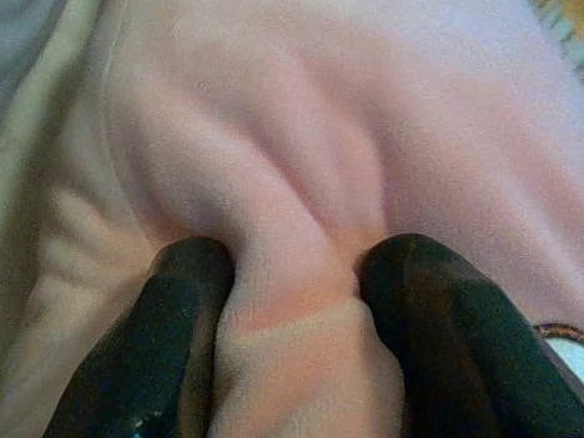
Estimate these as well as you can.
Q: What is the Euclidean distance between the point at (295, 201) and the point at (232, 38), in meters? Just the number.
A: 0.040
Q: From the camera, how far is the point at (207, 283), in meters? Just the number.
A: 0.082
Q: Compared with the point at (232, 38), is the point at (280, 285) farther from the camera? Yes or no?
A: No
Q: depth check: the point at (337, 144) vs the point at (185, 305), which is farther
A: point at (337, 144)
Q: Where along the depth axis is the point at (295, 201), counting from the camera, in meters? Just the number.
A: 0.098
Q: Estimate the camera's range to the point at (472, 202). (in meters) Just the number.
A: 0.103
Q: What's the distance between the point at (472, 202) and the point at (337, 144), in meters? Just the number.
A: 0.029
